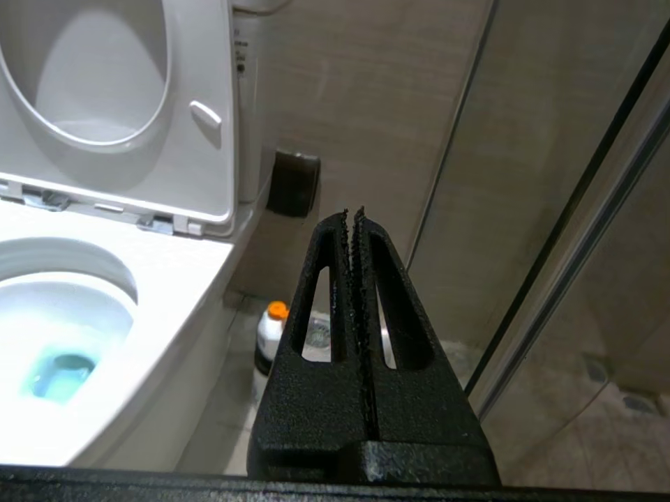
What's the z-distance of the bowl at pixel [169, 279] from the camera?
It's 57.4 cm away.
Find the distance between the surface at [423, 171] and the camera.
The surface at [423, 171] sits about 88.8 cm away.
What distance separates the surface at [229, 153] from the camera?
The camera is 57.6 cm from the surface at [229, 153].
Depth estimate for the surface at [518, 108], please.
78.7 cm.
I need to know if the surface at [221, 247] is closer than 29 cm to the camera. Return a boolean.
False
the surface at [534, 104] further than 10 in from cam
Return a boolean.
True
